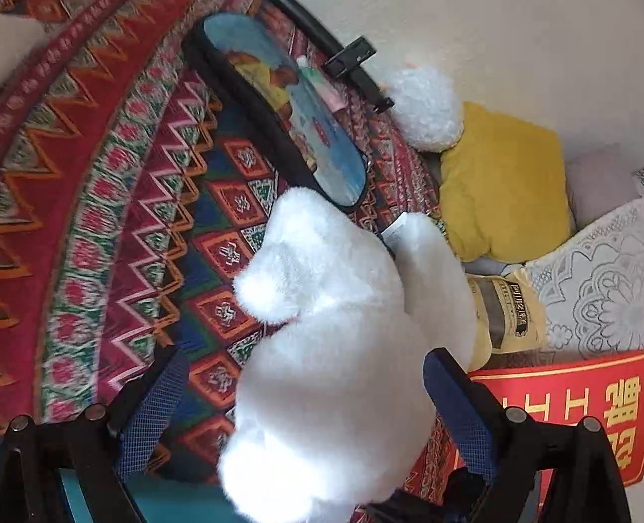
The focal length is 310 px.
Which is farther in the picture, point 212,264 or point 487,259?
point 487,259

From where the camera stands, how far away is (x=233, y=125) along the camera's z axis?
0.726ft

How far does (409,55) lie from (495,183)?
30.4 cm

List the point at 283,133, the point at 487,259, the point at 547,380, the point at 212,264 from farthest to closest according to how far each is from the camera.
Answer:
the point at 487,259, the point at 547,380, the point at 283,133, the point at 212,264

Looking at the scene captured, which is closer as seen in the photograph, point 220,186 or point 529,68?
point 220,186

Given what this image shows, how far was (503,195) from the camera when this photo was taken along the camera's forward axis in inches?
20.84

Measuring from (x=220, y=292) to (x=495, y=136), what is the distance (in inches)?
24.75

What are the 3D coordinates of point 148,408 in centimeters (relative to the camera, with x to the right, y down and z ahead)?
(-5.1, 4.4, 7.2)

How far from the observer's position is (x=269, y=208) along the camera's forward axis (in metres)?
0.23

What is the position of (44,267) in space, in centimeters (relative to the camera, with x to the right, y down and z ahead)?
(-13.3, 0.3, 10.2)

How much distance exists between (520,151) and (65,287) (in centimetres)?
73.5

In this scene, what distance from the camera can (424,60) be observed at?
1.593ft

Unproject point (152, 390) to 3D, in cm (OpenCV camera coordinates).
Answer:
(-5.1, 4.0, 7.7)

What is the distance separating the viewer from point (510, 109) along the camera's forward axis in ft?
1.82

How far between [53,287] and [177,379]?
0.275ft

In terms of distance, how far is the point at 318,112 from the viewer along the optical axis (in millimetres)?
275

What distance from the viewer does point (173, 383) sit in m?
0.09

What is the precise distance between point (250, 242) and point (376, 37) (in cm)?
49.4

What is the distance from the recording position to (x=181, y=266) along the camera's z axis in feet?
0.54

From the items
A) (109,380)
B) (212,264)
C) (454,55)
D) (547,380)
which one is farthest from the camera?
(454,55)

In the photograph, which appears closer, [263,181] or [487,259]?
[263,181]

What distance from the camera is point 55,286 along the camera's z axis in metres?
0.11

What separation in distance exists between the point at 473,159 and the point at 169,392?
644 millimetres
